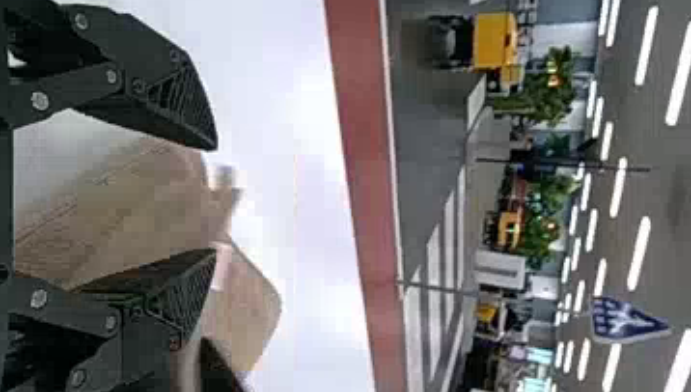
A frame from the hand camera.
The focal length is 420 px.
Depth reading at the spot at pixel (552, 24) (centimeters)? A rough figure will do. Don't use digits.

one thousand three hundred seventy-four centimetres

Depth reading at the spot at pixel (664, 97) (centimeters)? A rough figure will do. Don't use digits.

five hundred seventy-six centimetres

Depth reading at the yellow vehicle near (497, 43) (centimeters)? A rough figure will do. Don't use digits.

four hundred thirty centimetres

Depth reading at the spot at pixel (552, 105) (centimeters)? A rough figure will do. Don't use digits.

eight hundred thirty centimetres

